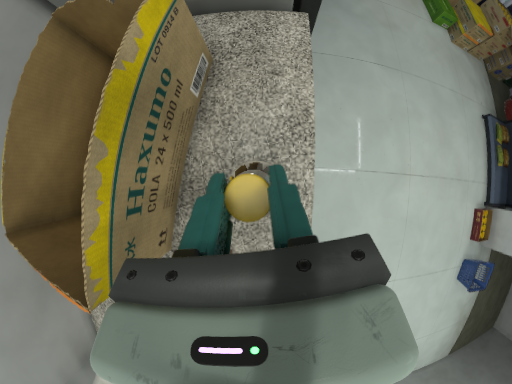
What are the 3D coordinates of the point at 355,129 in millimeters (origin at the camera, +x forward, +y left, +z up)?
(1213, -649, 408)

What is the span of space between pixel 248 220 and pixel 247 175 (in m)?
0.03

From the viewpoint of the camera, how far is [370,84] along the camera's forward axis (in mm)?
1179

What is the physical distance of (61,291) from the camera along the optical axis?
0.15m

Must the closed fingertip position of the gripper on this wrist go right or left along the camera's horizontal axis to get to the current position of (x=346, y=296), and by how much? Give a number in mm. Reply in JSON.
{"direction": "right", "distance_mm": 29}

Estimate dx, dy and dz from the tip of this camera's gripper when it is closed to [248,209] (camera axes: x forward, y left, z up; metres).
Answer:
(-0.022, 0.000, -0.016)

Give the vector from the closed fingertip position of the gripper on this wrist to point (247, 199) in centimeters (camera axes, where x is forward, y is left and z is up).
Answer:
(-2.2, 0.1, -1.0)

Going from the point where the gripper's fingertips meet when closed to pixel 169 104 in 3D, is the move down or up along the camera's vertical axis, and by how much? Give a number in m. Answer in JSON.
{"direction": "up", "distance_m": 0.118}

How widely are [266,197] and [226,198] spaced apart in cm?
2.5

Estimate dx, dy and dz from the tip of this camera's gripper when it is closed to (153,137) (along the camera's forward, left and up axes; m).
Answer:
(0.090, 0.129, 0.066)

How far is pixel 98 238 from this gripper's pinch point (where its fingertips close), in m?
0.17

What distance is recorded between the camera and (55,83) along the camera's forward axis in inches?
8.71

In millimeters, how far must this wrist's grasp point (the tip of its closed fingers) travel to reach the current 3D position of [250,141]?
229

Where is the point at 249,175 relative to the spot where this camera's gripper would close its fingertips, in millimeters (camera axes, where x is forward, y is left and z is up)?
(-23, -1, 5)

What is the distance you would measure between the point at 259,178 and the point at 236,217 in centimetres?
2.9

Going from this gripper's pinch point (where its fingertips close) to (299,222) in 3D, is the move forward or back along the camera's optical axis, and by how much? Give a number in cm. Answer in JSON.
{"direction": "back", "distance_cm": 6.4}

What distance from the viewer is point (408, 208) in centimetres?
122.8

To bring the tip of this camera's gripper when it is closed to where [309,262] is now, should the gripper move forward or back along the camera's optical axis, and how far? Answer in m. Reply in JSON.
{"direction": "back", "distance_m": 0.094}

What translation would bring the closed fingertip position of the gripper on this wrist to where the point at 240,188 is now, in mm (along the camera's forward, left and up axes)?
(-22, 5, -3)

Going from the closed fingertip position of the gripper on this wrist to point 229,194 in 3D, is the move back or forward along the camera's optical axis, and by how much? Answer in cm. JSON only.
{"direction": "back", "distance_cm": 2.2}
